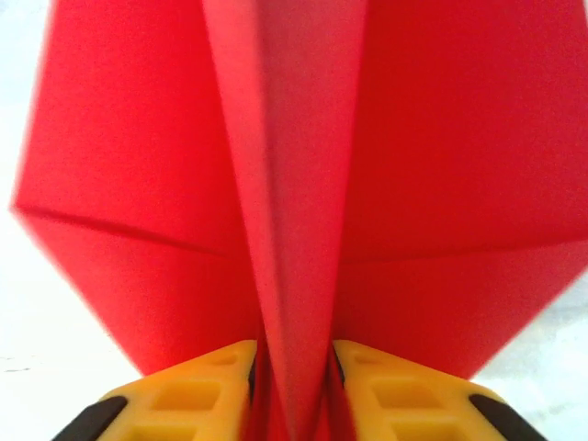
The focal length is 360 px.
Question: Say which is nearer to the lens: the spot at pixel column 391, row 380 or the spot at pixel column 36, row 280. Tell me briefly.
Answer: The nearer one is the spot at pixel column 391, row 380.

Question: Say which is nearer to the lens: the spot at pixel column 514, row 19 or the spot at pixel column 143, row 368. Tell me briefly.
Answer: The nearer one is the spot at pixel column 514, row 19.

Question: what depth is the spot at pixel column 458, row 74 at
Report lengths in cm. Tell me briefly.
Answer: 7 centimetres or so.

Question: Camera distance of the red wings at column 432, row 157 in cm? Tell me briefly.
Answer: It's roughly 8 centimetres from the lens.

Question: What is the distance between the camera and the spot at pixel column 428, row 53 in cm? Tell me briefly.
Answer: The camera is 7 centimetres from the spot at pixel column 428, row 53.

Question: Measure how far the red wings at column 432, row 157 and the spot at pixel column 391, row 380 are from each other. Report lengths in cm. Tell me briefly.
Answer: Looks like 5 centimetres.

